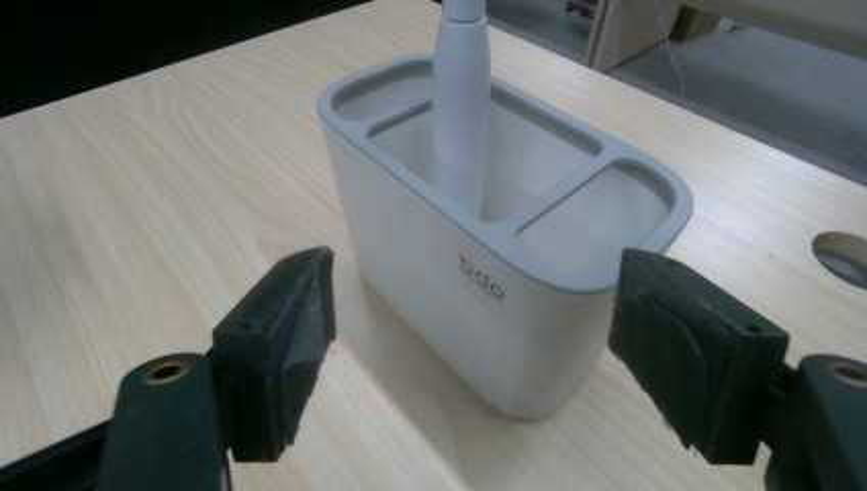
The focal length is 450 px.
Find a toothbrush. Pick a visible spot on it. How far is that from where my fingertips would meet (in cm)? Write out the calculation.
Where the fingertips would meet: pixel (467, 271), depth: about 11.2 cm
Toothbrush: pixel (461, 56), depth: about 16.0 cm
Ahead = object depth - fingertip depth = 16.0 - 11.2 = 4.8 cm
Right of the fingertips: about 0.1 cm
Down from the fingertips: about -7.5 cm
Straight-line distance = sqrt(ahead^2 + right^2 + down^2) = sqrt(4.8^2 + 0.1^2 + (-7.5)^2) = 8.9 cm
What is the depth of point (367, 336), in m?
0.242
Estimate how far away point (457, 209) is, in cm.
14.4
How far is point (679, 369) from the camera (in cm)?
7.6
